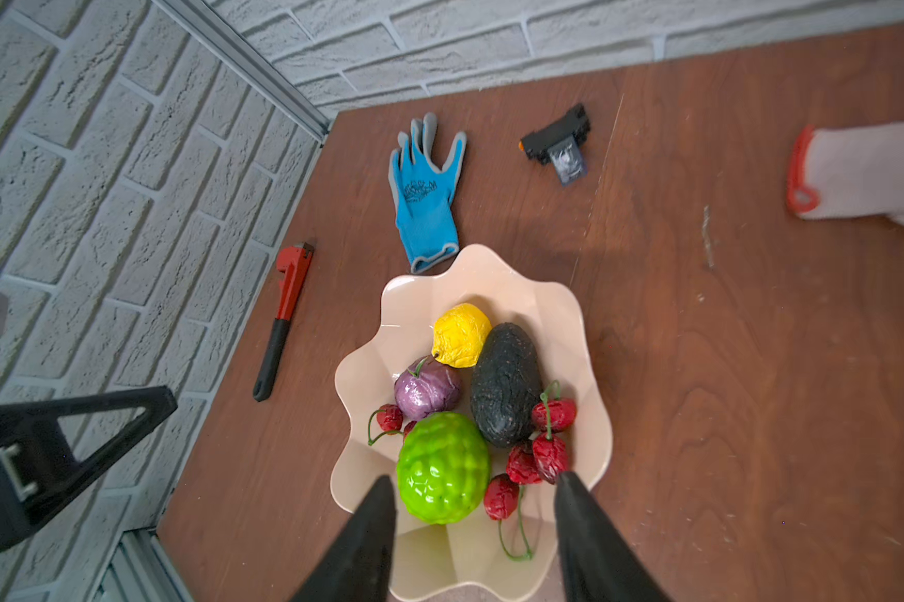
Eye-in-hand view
- Determine if the end effector, advanced 5 centimetres along its pointing direction, would still be short of the bumpy green ball at pixel (442, 465).
[A] No
[B] Yes
- [B]
- how much the gripper must go left-right, up-down and front-back for touching the fruit bowl at pixel (442, 556)?
[A] left: 2.4 centimetres / up: 20.0 centimetres / forward: 9.2 centimetres
[B] right: 2.4 centimetres / down: 20.0 centimetres / forward: 9.2 centimetres
[C] left: 2.4 centimetres / down: 20.0 centimetres / forward: 9.2 centimetres
[D] right: 2.4 centimetres / up: 20.0 centimetres / forward: 9.2 centimetres
- [C]
- Horizontal alignment with the small fruit at pixel (521, 465) requires moving which way, left or right?
[A] right
[B] left
- [A]
- Compute the lateral displacement of the avocado at pixel (504, 375) from the center of the fingertips.
[A] left: 2.4 centimetres
[B] right: 2.4 centimetres
- [B]
